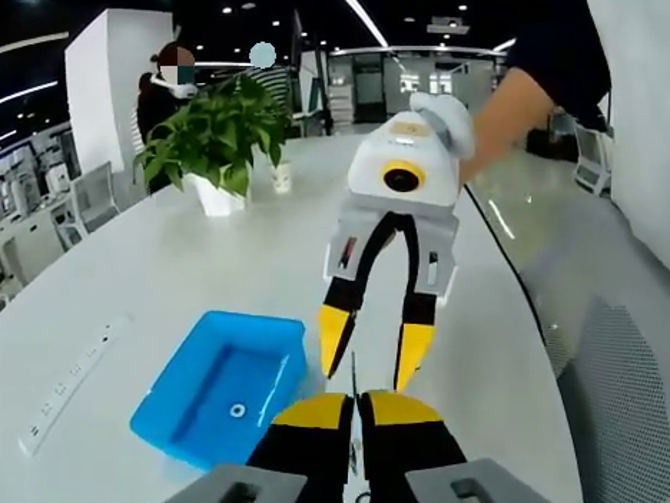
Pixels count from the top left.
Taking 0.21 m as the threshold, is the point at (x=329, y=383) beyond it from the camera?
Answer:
Yes.
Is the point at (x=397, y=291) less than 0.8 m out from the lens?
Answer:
Yes.
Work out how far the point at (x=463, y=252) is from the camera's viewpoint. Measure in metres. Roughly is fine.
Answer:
0.46 m.
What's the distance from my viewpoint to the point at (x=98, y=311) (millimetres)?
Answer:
414 mm.
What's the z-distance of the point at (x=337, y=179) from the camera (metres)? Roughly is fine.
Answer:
0.89 m.
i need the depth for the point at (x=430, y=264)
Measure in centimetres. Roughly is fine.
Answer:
20 cm.
